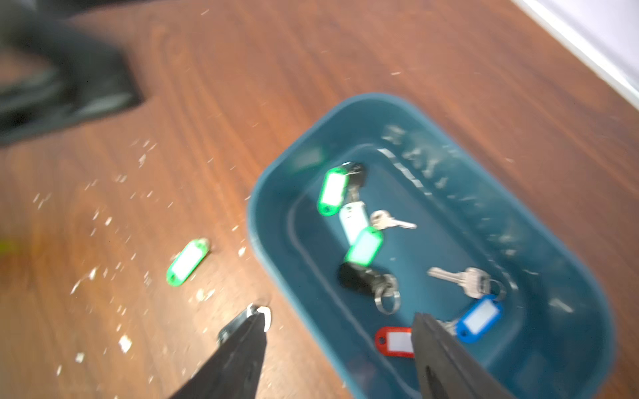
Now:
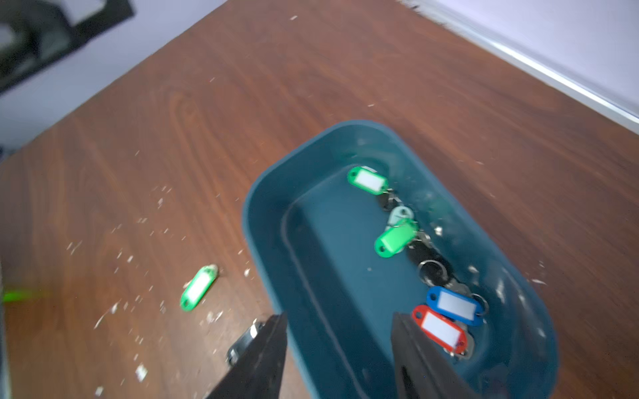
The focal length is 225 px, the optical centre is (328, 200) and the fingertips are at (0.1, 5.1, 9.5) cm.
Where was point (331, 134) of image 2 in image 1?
[350, 107]
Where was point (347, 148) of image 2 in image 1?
[366, 124]
